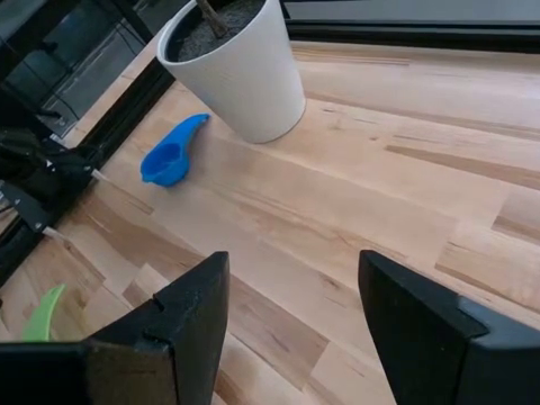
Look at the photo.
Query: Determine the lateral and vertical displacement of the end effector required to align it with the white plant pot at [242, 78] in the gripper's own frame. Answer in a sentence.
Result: Adjust 0.030 meters to the left and 0.045 meters up.
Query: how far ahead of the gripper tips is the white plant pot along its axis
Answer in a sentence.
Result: That'd be 0.269 meters.
